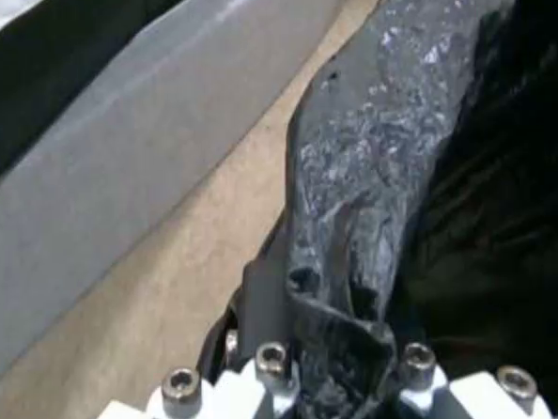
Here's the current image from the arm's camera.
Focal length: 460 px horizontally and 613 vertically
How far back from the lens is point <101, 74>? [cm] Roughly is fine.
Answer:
Roughly 46 cm.
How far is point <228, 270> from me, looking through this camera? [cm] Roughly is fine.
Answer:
Roughly 57 cm.
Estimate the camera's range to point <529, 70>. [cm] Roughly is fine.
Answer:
Roughly 18 cm.
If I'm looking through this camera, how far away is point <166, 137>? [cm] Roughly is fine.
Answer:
Roughly 55 cm.
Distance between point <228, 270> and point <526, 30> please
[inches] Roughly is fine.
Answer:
Roughly 17 in.
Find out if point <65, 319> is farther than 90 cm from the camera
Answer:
No.
